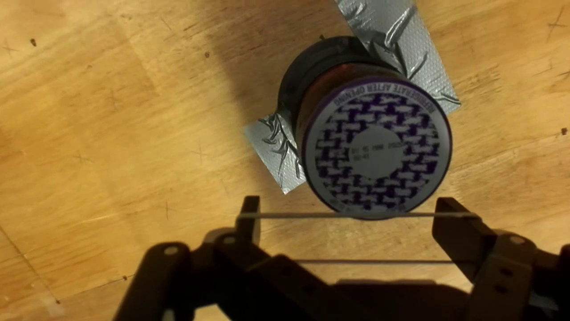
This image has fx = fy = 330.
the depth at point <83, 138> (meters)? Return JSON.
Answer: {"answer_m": 0.294}
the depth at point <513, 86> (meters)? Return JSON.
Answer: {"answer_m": 0.257}
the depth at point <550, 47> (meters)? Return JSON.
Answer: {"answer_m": 0.245}
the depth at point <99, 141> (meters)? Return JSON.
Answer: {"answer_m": 0.294}
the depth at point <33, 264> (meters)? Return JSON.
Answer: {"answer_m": 0.350}
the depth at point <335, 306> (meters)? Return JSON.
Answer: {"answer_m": 0.076}
